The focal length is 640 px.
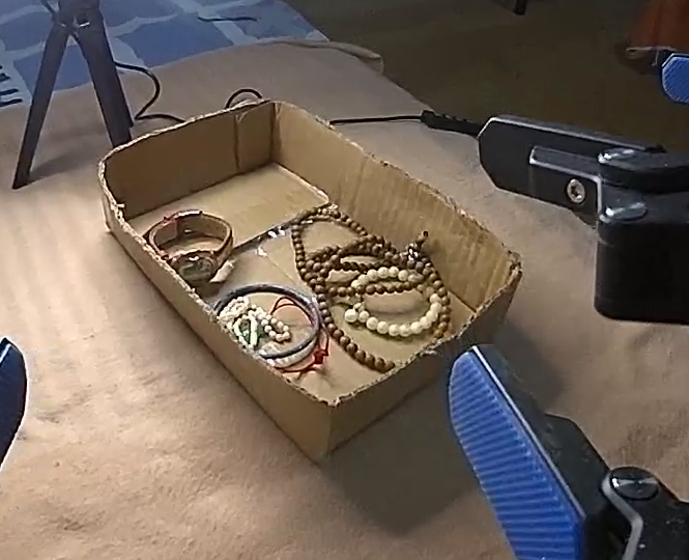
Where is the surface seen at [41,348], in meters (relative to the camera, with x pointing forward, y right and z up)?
(0.378, -0.191, -0.049)

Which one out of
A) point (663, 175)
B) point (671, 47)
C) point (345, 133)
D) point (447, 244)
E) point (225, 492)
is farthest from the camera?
point (671, 47)

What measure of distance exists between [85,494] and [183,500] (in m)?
0.053

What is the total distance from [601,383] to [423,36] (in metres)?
1.403

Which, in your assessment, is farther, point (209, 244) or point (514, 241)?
point (514, 241)

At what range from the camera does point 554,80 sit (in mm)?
1508

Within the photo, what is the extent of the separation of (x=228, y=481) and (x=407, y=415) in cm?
11.3

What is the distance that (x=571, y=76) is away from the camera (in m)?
1.534

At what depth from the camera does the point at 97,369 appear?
373 mm

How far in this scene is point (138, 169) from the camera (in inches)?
17.93

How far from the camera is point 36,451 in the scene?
0.325 meters

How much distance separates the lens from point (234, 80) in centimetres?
65.6

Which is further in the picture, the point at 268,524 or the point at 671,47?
the point at 671,47

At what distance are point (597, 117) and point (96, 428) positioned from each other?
1355 mm

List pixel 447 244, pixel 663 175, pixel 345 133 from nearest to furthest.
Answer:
1. pixel 663 175
2. pixel 447 244
3. pixel 345 133

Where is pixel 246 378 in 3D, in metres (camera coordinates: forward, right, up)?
(0.359, -0.054, -0.056)

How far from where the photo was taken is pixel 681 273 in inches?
3.84

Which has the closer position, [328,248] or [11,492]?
[11,492]

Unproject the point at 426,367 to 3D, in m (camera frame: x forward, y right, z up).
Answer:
(0.347, 0.045, -0.048)

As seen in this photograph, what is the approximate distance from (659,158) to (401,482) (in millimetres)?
270

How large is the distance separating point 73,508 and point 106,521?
0.020 metres

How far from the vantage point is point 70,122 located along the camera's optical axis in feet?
1.867

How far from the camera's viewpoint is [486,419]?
0.114m
